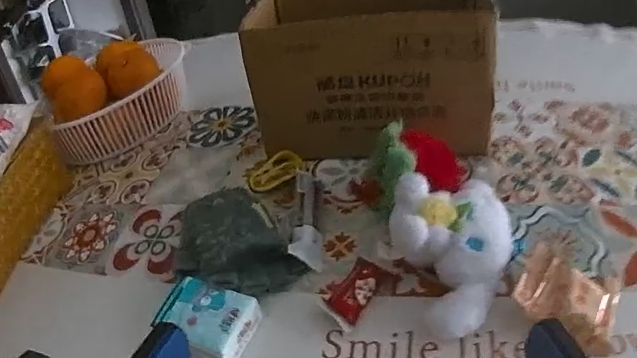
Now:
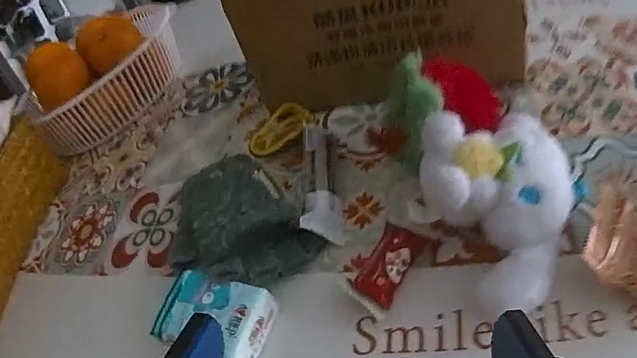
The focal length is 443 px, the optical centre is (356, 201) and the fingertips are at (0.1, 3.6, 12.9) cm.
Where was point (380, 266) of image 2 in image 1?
[350, 290]
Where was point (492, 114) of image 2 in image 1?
[454, 178]
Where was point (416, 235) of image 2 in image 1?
[381, 270]
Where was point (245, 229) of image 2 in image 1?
[243, 249]
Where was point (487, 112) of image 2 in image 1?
[450, 176]
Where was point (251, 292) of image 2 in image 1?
[243, 299]
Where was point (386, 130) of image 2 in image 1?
[365, 183]
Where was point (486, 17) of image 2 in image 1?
[459, 99]
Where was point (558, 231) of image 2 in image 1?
[496, 276]
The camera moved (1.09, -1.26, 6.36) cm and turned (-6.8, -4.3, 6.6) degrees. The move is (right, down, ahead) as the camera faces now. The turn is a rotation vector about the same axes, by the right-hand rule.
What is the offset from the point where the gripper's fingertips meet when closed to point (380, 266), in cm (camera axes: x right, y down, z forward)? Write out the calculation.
In image 1: (350, 290)
Lens distortion: small
With the camera's turn undone = (350, 290) rotated by (6.8, 4.3, -6.6) degrees = (390, 235)
Disparity in y = 235 − 266 = -31 px
Pixels from centre = 235 − 201 = 34 px
Depth = (focal length × move down − pixels from centre × move ahead) ÷ disparity = (443 × (-1.26) − 34 × 6.36) ÷ (-31) = (-558.18 − 216.24) ÷ (-31) = -774.42 ÷ (-31) = 25.0 cm
Right of the camera = (x − centre x) × depth ÷ focal length = (380 − 356) × 25.0 ÷ 443 = 1.4 cm
Down from the camera = (y − centre y) × depth ÷ focal length = (266 − 201) × 25.0 ÷ 443 = 3.7 cm
From the fingertips = (right, down, depth) − fingertips = (1.4, 3.7, 25.0) − (0.1, 3.6, 12.9) = (1.3, 0.1, 12.1) cm
Between the fingers? no
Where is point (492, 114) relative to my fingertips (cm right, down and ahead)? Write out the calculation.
In image 1: (454, 178)
Lens distortion: small
With the camera's turn undone = (454, 178) rotated by (6.8, 4.3, -6.6) degrees = (485, 110)
Disparity in x = 485 − 492 = -7 px, too small to triangulate
Depth ≈ 28.8 cm
Right of the camera ≈ 9.3 cm
Down from the camera ≈ -5.9 cm
From the fingertips = (right, down, depth) − fingertips = (9.3, -5.9, 28.8) − (0.1, 3.6, 12.9) = (9.2, -9.5, 15.9) cm
Between the fingers? no
